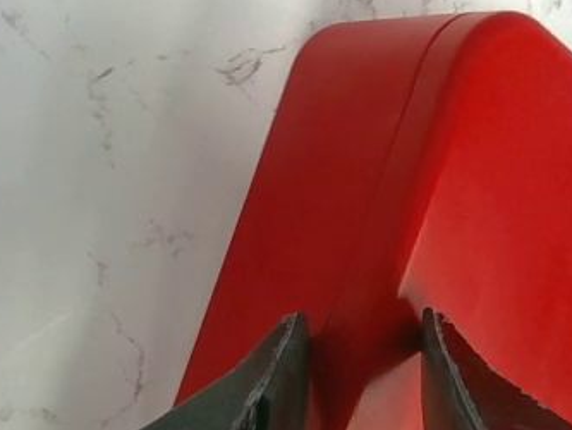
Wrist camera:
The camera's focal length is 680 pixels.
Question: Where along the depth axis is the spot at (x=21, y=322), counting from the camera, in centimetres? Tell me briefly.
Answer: The spot at (x=21, y=322) appears at a camera distance of 16.6 centimetres.

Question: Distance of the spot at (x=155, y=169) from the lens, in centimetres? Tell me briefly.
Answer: The spot at (x=155, y=169) lies at roughly 17.8 centimetres from the camera.

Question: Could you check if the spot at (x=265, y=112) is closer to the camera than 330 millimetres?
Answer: yes

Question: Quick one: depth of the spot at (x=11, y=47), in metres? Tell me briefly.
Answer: The spot at (x=11, y=47) lies at roughly 0.156 metres from the camera.

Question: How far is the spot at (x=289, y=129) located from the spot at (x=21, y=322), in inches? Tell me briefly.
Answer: The estimated distance from the spot at (x=21, y=322) to the spot at (x=289, y=129) is 3.2 inches.

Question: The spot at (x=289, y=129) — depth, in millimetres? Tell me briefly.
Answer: The distance from the camera to the spot at (x=289, y=129) is 185 millimetres.

